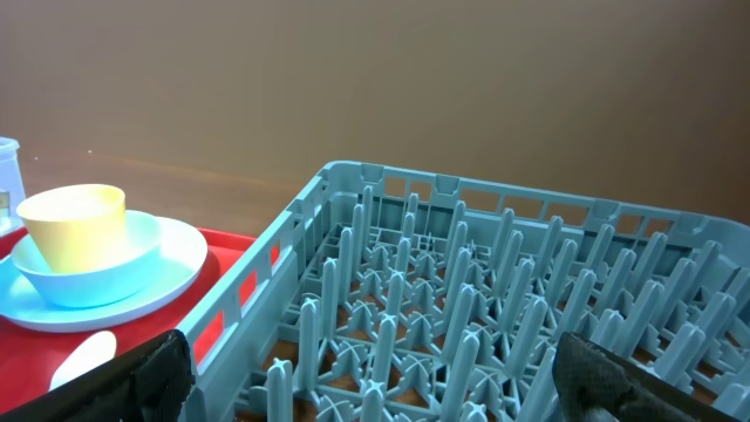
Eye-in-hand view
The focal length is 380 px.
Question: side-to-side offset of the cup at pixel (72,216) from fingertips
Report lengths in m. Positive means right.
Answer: -0.259

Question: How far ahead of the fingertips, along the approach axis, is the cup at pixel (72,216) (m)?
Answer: 0.219

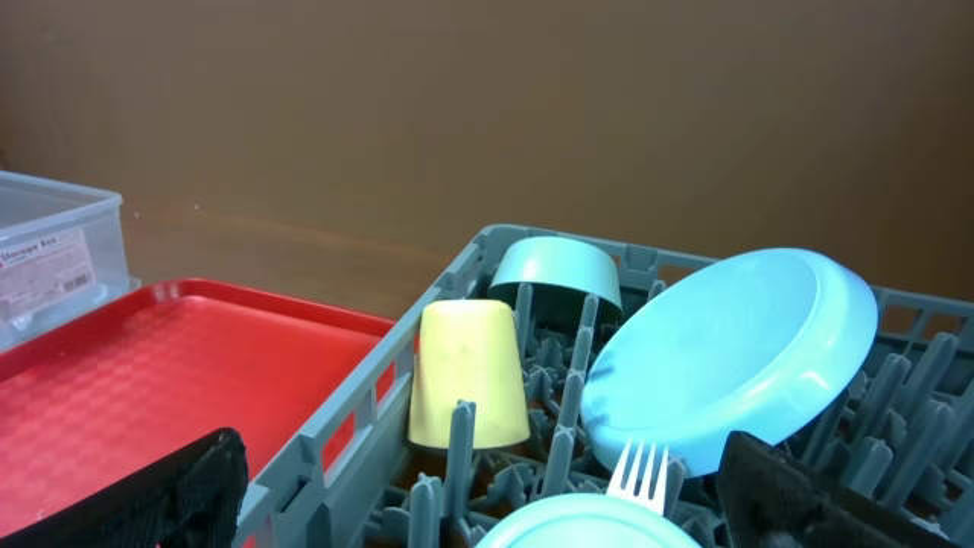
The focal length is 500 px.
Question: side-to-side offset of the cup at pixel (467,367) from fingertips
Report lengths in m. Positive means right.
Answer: -0.009

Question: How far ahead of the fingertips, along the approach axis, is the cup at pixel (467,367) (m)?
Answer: 0.166

